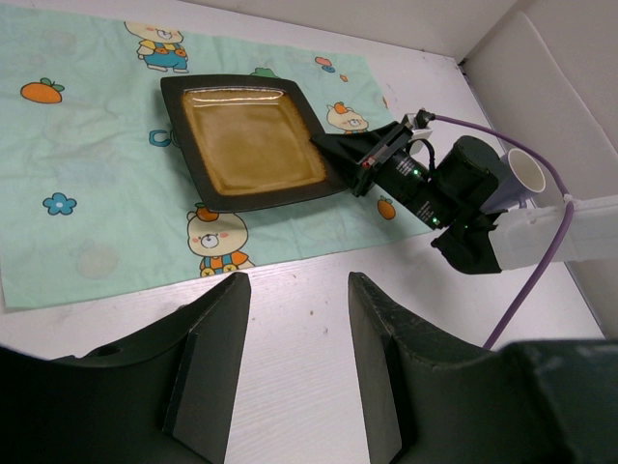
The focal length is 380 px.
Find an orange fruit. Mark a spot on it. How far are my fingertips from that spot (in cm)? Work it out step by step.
Where the fingertips would meet: at (296, 278), depth ≈ 14.9 cm
Orange fruit: at (387, 212), depth ≈ 55.7 cm
Ahead = object depth - fingertip depth = 55.7 - 14.9 = 40.8 cm
Right of the fingertips ≈ 11.8 cm
Down from the fingertips ≈ -5.4 cm
Total distance = sqrt(ahead^2 + right^2 + down^2) = sqrt(40.8^2 + 11.8^2 + (-5.4)^2) = 42.8 cm
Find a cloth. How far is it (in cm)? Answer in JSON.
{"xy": [103, 217], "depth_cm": 37.2}
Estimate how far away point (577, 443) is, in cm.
2.9
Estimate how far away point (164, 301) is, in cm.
36.6
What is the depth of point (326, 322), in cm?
43.9
